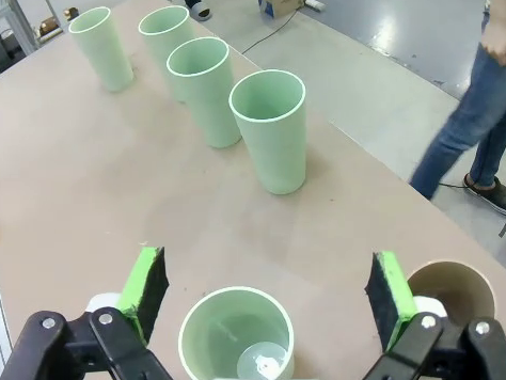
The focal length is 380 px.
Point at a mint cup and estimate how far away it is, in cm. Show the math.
Pixel: (267, 100)
Opposite edges: (241, 132), (305, 131)
Span in pixels = √((305 - 241)² + (132 - 131)²) = 64 px
Real span ≈ 7.4 cm
Depth = focal length × real span / span in pixels = 380 × 7.4 / 64 = 43.9 cm
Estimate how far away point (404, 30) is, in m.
2.211
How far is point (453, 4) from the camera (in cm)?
233.2
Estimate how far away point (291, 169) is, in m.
0.480
